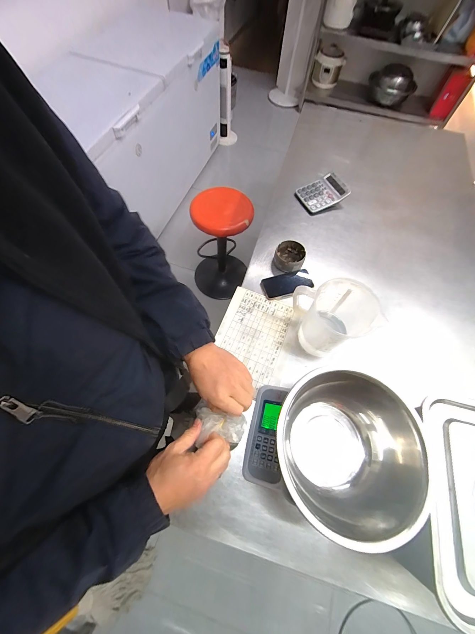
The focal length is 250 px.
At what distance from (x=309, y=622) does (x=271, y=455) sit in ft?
5.103

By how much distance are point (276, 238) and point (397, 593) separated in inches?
37.51

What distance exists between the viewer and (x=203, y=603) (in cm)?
128.7

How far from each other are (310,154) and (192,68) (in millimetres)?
1078

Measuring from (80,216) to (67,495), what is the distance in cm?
28.4

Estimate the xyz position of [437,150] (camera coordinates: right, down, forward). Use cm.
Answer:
(92.9, -77.3, 116.0)

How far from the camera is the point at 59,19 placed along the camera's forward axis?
133.4cm

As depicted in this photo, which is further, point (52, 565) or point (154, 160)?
point (154, 160)

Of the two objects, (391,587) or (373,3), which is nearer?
(391,587)

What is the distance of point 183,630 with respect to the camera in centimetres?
124.9

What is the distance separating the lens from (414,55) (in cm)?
176.7

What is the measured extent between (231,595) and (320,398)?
1.625 meters

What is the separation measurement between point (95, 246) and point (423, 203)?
128.6cm

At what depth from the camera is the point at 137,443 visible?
31.1 cm

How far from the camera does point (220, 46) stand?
5.743ft

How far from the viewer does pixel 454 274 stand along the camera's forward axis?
844mm

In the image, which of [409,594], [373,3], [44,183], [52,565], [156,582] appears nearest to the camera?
[44,183]

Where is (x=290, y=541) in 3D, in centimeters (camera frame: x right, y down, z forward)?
(11.3, 47.3, 52.8)

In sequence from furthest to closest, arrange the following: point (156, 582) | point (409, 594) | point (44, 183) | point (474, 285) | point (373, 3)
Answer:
1. point (373, 3)
2. point (156, 582)
3. point (474, 285)
4. point (409, 594)
5. point (44, 183)

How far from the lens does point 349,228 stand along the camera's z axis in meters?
0.952

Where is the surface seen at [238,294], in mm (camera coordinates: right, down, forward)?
(4, -73, 795)

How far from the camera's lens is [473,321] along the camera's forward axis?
78.0 centimetres

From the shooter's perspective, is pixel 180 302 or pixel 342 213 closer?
pixel 180 302
